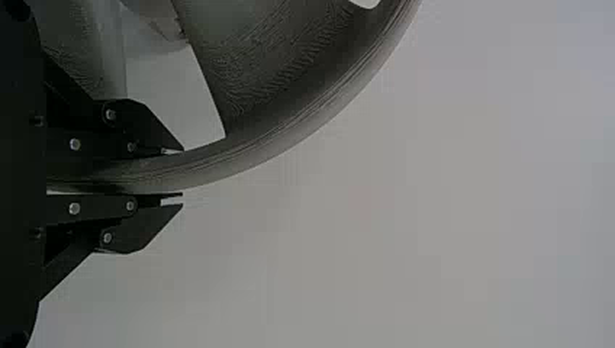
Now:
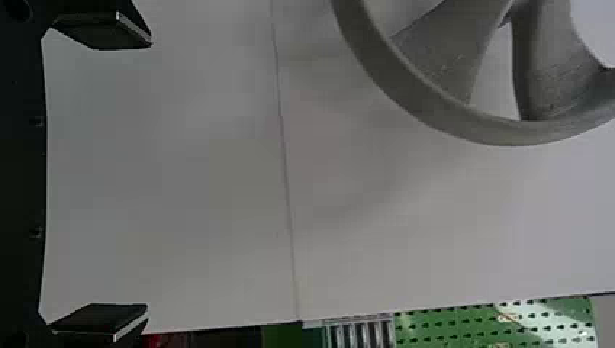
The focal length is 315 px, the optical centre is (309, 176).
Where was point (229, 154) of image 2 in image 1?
out of view
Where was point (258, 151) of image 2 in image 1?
out of view
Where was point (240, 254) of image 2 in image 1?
out of view
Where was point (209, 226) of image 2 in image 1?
out of view
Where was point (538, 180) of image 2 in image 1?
[268, 235]
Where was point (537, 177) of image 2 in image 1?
[267, 230]
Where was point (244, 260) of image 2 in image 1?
out of view
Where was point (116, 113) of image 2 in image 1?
out of view
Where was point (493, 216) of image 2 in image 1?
[198, 282]
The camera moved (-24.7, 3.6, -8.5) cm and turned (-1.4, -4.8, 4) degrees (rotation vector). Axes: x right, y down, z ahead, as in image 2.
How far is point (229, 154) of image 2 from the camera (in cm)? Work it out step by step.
Match in image 1: out of view, so can't triangulate
Depth ≈ 32.9 cm
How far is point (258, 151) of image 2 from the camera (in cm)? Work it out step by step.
Match in image 1: out of view, so can't triangulate
Depth ≈ 32.9 cm
